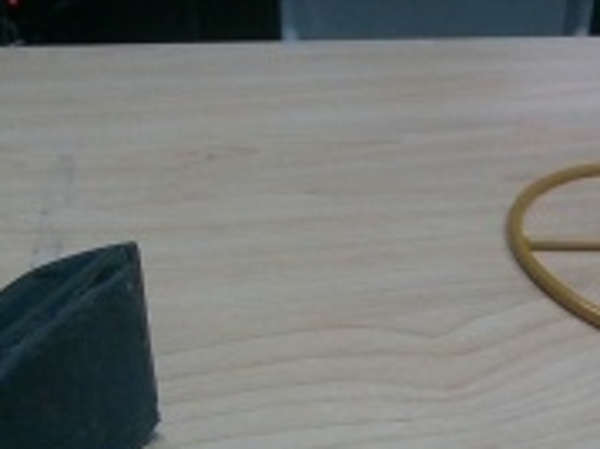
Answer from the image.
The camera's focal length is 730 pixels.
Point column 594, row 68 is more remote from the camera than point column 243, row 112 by 8 centimeters.
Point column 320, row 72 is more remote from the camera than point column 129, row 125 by 9 centimeters.
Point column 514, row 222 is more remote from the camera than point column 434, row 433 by 9 centimeters.
